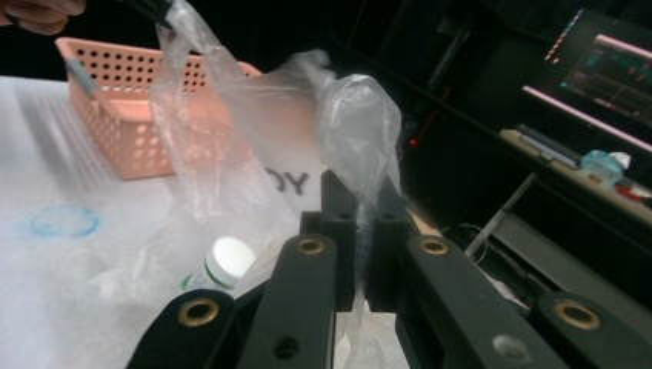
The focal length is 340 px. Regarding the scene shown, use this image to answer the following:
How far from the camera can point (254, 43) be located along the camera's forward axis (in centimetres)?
145.1

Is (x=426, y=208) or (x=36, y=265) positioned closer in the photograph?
(x=36, y=265)

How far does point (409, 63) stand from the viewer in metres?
1.563

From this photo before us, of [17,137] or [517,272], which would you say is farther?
[517,272]

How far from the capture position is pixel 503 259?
6.240 ft

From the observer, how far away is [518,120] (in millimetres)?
1762

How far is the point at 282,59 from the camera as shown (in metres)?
1.561

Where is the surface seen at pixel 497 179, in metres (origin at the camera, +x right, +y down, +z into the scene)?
(0.842, -0.026, 1.629)

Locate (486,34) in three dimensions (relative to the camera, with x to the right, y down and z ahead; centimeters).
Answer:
(89.7, -83.4, 184.7)

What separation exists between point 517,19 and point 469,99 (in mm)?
470

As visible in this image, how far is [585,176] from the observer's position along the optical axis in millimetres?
1076

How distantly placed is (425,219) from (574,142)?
0.828 m

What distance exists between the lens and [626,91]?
1.242m

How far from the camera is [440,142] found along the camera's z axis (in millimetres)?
2016

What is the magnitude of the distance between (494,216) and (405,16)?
101.9cm

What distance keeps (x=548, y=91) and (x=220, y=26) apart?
1.382 m
